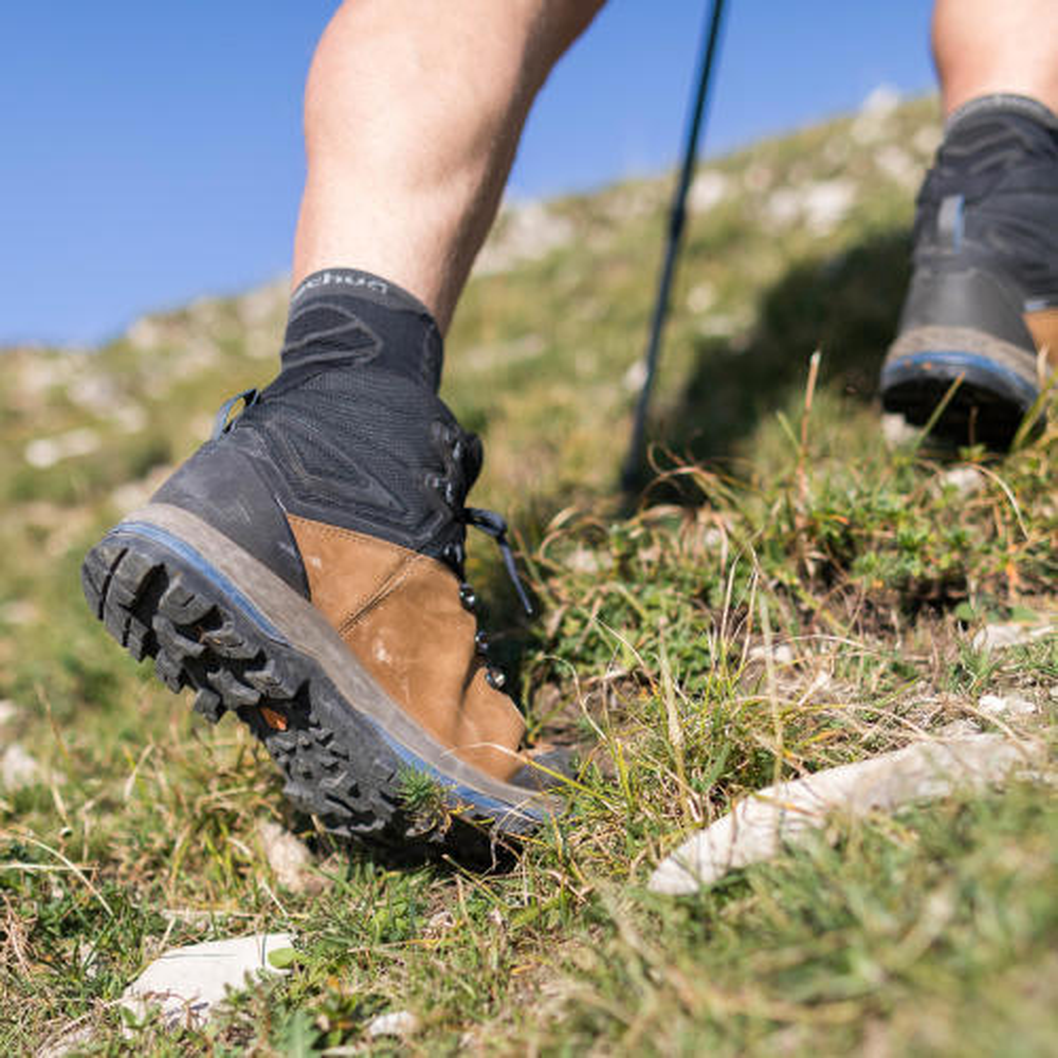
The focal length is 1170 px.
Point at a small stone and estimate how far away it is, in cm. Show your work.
Pixel: (202, 978)
Endpoints: (125, 1008), (290, 940)
Size in the image = √((290 - 125)² + (1008 - 940)²) = 178 px
Actual size ≈ 8.8 cm
Depth = focal length × actual size / size in the image = 1170 × 8.8 / 178 = 57.8 cm
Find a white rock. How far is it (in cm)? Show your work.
Pixel: (828, 798)
Endpoints: (650, 879), (1023, 748)
Size in the image = √((1023 - 650)² + (879 - 748)²) = 395 px
Actual size ≈ 17.0 cm
Depth = focal length × actual size / size in the image = 1170 × 17.0 / 395 = 50.4 cm
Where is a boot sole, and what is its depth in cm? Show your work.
Pixel: (284, 682)
Endpoints: (106, 538), (517, 834)
Size in the image = √((517 - 106)² + (834 - 538)²) = 506 px
Actual size ≈ 25.7 cm
Depth = focal length × actual size / size in the image = 1170 × 25.7 / 506 = 59.4 cm
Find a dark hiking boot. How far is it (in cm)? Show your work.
Pixel: (333, 591)
Endpoints: (252, 392), (434, 836)
Size in the image = √((434 - 252)² + (836 - 392)²) = 480 px
Actual size ≈ 25.3 cm
Depth = focal length × actual size / size in the image = 1170 × 25.3 / 480 = 61.7 cm
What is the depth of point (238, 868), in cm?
69.9
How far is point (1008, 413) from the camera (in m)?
0.76
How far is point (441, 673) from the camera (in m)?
0.64
